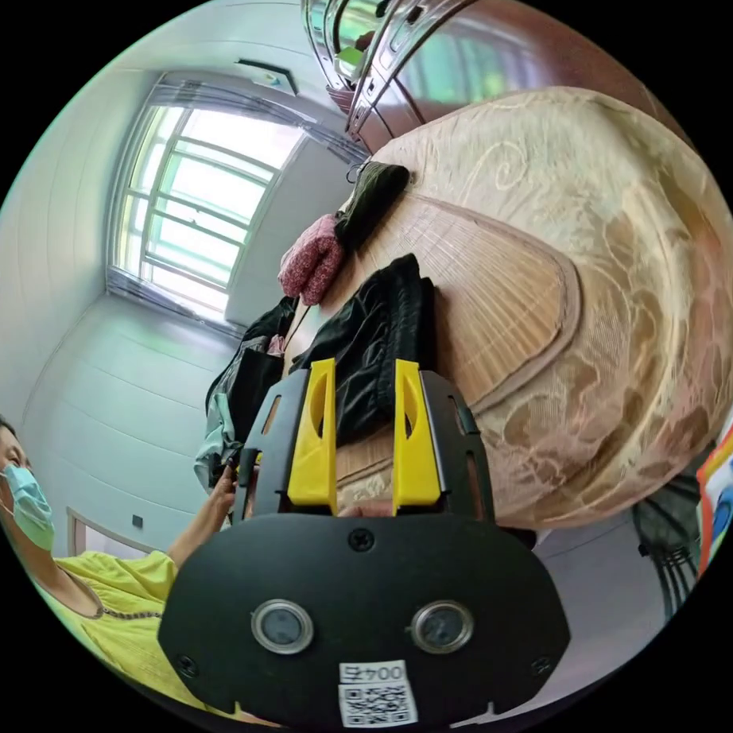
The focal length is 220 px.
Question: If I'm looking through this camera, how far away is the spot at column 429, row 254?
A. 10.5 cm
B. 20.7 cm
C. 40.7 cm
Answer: C.

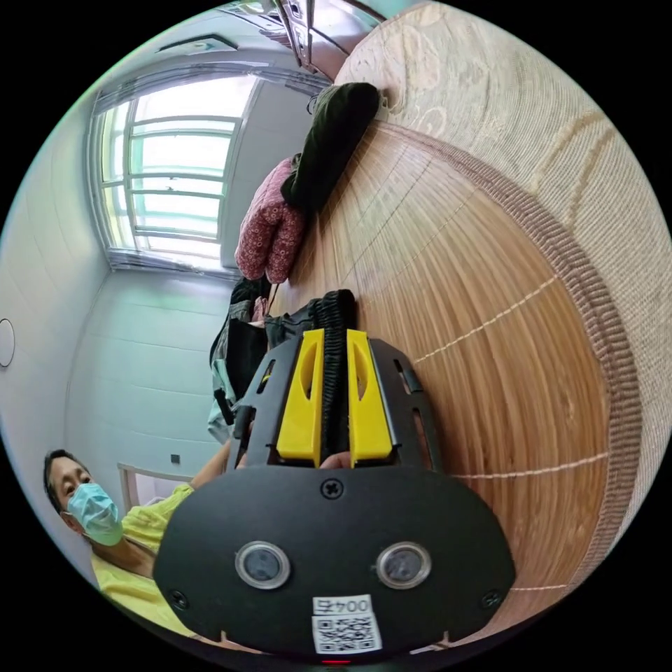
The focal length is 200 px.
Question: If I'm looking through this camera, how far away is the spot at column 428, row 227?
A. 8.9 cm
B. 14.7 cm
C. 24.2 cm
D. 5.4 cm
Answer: B.

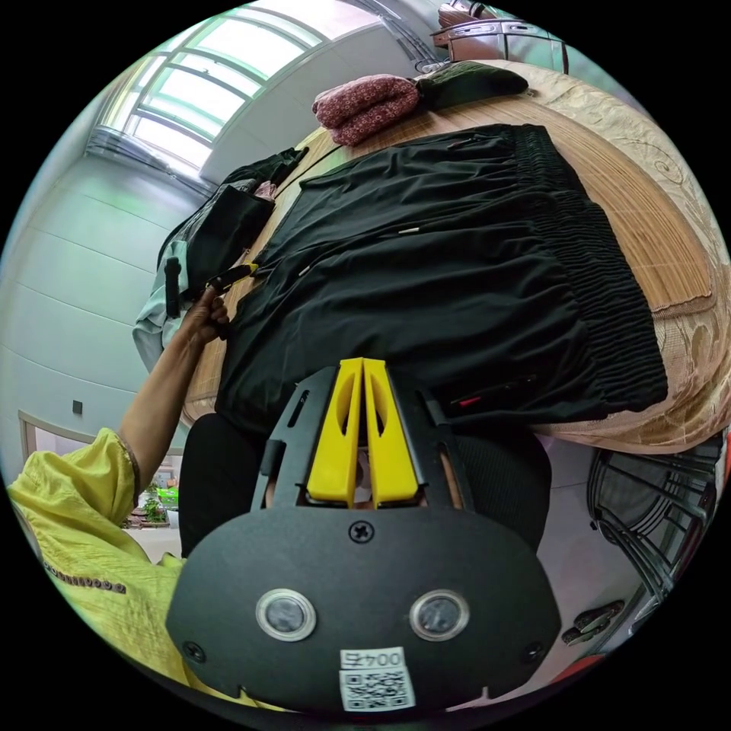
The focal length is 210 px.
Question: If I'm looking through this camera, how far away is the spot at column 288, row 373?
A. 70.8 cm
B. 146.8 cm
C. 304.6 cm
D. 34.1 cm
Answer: D.

